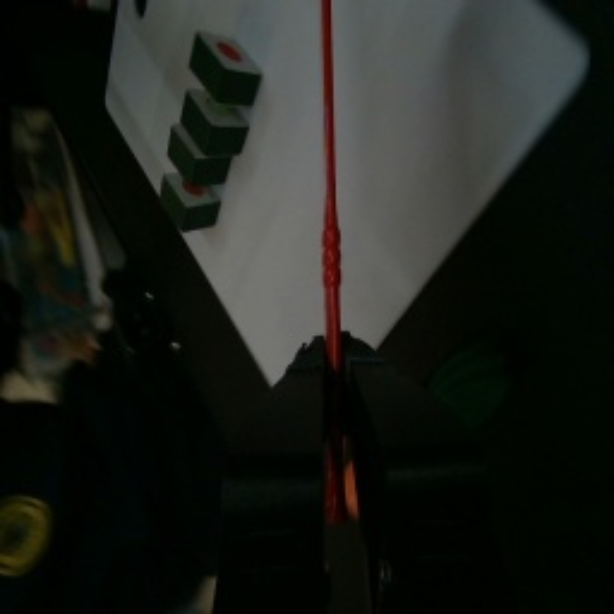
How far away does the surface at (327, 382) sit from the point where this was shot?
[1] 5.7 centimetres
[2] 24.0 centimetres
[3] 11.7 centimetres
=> [3] 11.7 centimetres
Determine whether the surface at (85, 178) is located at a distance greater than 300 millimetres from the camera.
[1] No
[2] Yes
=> [2] Yes
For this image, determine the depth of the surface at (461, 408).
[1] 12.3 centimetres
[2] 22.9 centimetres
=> [2] 22.9 centimetres
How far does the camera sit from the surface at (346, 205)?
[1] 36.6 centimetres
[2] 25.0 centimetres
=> [2] 25.0 centimetres
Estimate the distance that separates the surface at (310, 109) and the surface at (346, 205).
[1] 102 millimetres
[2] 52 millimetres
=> [2] 52 millimetres
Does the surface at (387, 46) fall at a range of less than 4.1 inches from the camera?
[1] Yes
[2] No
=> [2] No
